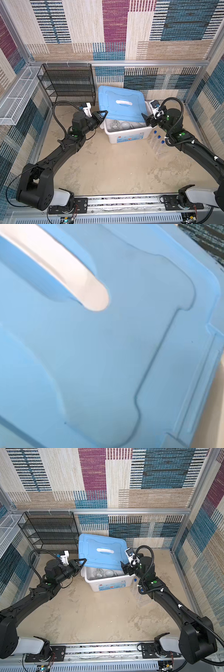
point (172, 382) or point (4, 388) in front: point (4, 388)
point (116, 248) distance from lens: 10.0 inches
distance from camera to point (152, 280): 10.2 inches
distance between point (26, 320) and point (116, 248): 3.9 inches
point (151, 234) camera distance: 10.7 inches
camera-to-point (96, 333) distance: 8.6 inches
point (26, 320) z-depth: 8.0 inches
